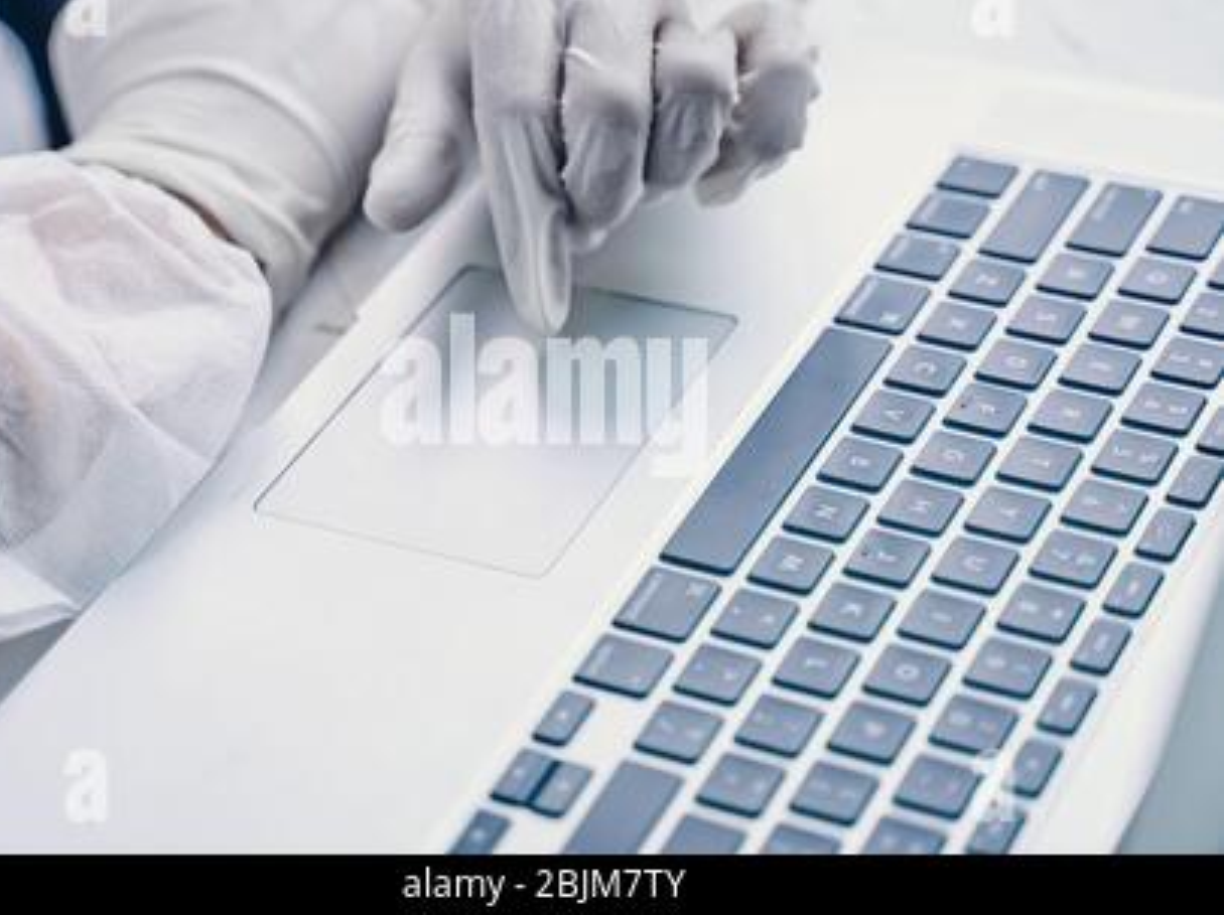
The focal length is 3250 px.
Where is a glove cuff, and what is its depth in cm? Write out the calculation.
Location: (234, 167)
Opposite edges: (113, 104), (340, 221)
Apparent size = √((340 - 113)² + (221 - 104)²) = 255 px
Physical size ≈ 7.9 cm
Depth = focal length × physical size / apparent size = 3250 × 7.9 / 255 = 100.7 cm
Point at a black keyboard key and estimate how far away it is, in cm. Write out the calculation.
Location: (778, 451)
Opposite edges: (690, 563), (865, 336)
Apparent size = √((865 - 690)² + (563 - 336)²) = 287 px
Physical size ≈ 7.8 cm
Depth = focal length × physical size / apparent size = 3250 × 7.8 / 287 = 88.3 cm
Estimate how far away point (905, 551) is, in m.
0.848
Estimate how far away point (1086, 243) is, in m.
0.944
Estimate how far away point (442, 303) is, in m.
0.958
